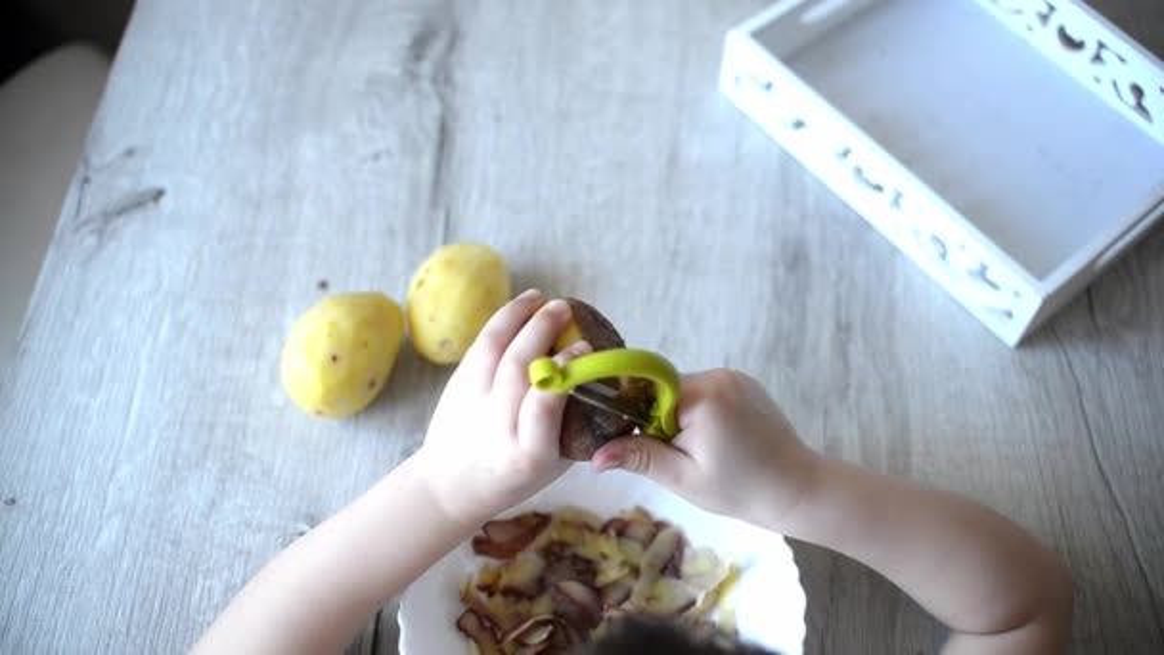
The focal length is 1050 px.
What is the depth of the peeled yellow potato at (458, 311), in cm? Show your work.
Opposite edges: (495, 250), (416, 350)
Real size ≈ 8.1 cm
Size in pixels = √((495 − 416)² + (350 − 250)²) = 127 px
Depth = focal length × real size / size in pixels = 1050 × 8.1 / 127 = 67.0 cm
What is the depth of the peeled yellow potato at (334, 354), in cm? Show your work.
Opposite edges: (341, 292), (341, 418)
Real size ≈ 7.8 cm
Size in pixels = 418 − 292 = 126 px
Depth = focal length × real size / size in pixels = 1050 × 7.8 / 126 = 65.0 cm
